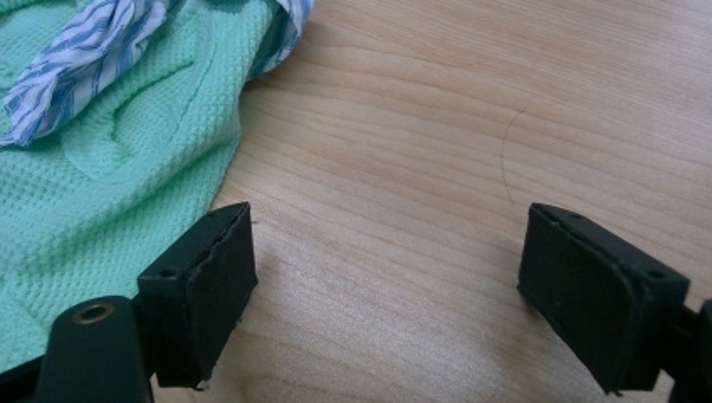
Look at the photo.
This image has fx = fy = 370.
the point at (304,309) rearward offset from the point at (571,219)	2.3 cm.
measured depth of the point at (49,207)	11.3 cm.
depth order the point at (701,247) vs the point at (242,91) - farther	The point at (242,91).
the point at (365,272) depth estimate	10.3 cm.
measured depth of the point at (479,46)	14.9 cm.
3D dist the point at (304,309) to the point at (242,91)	8.6 cm.
